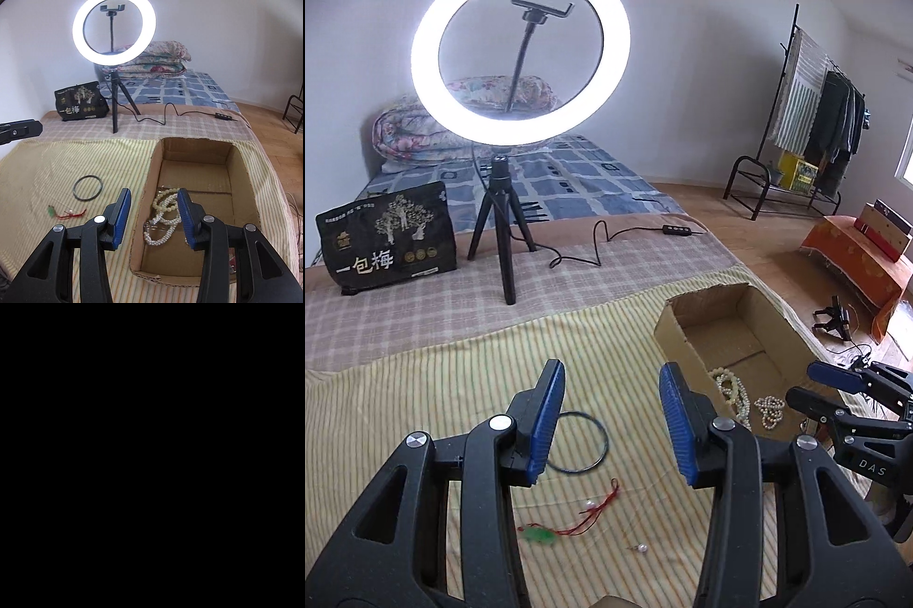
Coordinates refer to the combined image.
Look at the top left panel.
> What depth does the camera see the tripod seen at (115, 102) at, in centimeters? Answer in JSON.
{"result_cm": 43.0}
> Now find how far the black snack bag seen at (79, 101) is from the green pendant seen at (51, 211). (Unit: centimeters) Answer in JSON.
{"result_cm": 42.6}
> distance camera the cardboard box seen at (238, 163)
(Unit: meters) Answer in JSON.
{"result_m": 0.246}
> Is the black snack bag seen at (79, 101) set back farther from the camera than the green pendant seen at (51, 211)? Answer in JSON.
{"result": true}
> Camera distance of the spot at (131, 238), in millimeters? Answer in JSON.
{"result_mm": 205}
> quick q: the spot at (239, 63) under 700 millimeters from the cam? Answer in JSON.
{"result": false}
